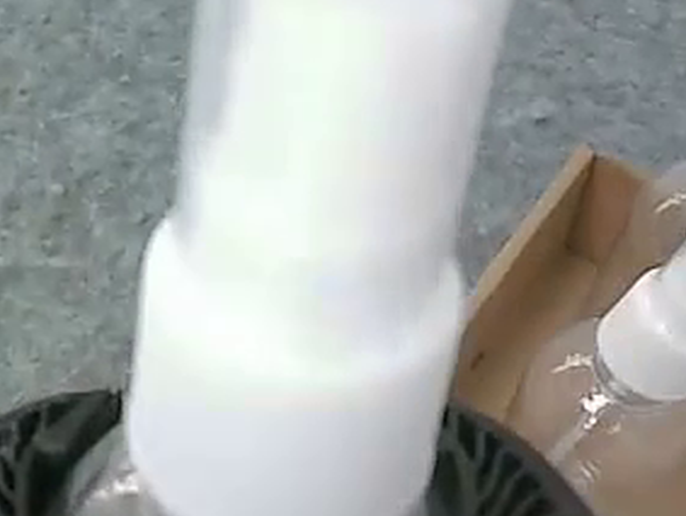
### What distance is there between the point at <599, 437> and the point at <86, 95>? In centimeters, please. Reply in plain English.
~23.8 cm

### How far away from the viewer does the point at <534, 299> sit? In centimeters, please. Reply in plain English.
The depth is 35.8 cm.

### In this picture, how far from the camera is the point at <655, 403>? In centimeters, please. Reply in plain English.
It's roughly 23.1 cm from the lens.

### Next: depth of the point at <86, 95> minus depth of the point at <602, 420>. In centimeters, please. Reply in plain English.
Depth difference is 15.7 cm.

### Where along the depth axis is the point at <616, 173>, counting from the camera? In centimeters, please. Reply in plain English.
The point at <616, 173> sits about 33.3 cm away.

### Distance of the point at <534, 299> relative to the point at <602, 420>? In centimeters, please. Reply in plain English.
It's about 11.8 cm.

